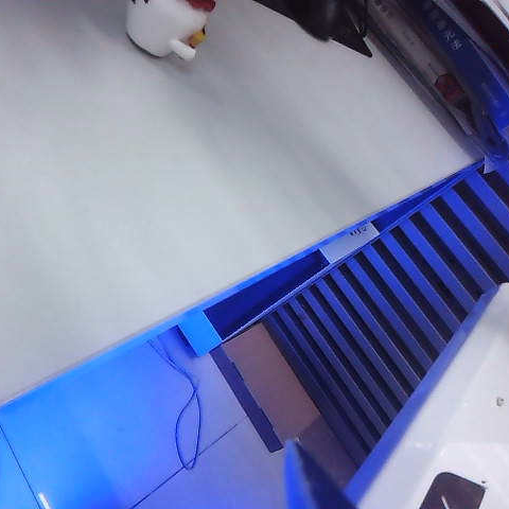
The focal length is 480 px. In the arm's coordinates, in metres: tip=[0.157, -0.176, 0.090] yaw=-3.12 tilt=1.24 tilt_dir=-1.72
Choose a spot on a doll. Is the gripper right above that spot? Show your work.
Doll: at (160, 23)
Spot straight below the gripper: below the image
Gap right in the image ≈ 0.009 m
Gap up in the image ≈ 0.265 m
Image right, in the arm's axes = (cos(yaw), sin(yaw)) = (cos(-3.12), sin(-3.12)) = (-1.000, -0.022)
Image up, in the arm's axes = (-sin(yaw), cos(yaw)) = (0.022, -1.000)
Move = gap right · image right + gap up · image up = 0.009 · (-1.000, -0.022) + 0.265 · (0.022, -1.000) = (-0.003, -0.265) m
Target = tip + move = (0.157, -0.176) + (-0.003, -0.265) = (0.154, -0.441) m
Length of the move = √((-0.003)² + (-0.265)²) = 0.265 m
Lined up (within 0.02 m)? 0.265 ≥ 0.02, so no
